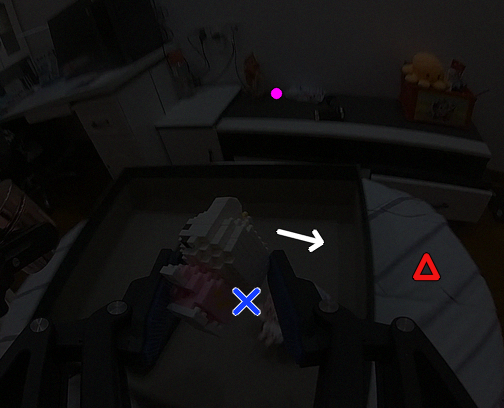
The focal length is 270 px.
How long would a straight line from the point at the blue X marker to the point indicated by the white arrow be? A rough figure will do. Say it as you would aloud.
Nine centimetres
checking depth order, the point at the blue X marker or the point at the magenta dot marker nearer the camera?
The point at the blue X marker
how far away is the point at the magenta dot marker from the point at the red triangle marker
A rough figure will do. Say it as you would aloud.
One hundred nineteen centimetres
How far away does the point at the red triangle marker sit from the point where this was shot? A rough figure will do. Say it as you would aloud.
Twenty-two centimetres
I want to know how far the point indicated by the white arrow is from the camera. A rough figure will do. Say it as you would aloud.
Twenty-six centimetres
